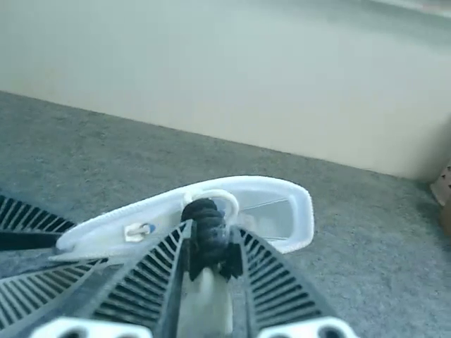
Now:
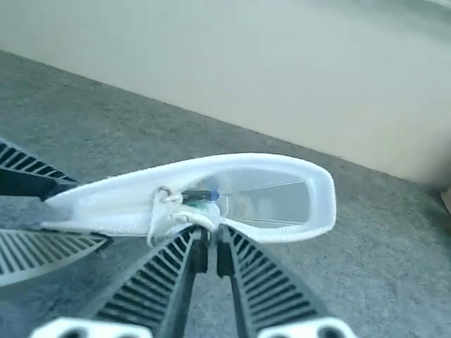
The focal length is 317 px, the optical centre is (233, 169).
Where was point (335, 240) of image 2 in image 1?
[328, 242]
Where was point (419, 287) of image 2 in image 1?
[413, 279]
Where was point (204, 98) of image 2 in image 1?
[194, 118]
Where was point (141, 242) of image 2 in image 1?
hidden
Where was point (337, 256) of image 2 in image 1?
[332, 257]
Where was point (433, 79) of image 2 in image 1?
[409, 78]
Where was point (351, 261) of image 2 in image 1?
[346, 260]
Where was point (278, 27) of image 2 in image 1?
[256, 45]
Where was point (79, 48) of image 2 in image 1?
[71, 83]
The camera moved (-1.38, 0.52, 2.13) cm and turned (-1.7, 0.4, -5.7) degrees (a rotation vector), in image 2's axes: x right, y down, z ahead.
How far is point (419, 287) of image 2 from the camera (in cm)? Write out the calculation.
In image 1: (413, 279)
Lens distortion: small
With the camera's turn undone = (413, 279) rotated by (1.7, -0.4, 5.7) degrees = (397, 285)
Parallax in x = 397 - 419 = -22 px
Pixels from centre = 397 - 233 = 164 px
Depth = (focal length * move right - pixels from centre * move ahead) / parallax = (317 * (-1.38) - 164 * 2.13) / (-22) = (-437.46 - 349.32) / (-22) = -786.78 / (-22) = 35.8 cm
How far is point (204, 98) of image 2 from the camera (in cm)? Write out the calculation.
In image 1: (194, 118)
Lens distortion: small
With the camera's turn undone = (194, 118) rotated by (1.7, -0.4, 5.7) degrees = (197, 105)
Parallax in x = 197 - 204 = -7 px, too small to triangulate
Depth by eye ~ 51.7 cm
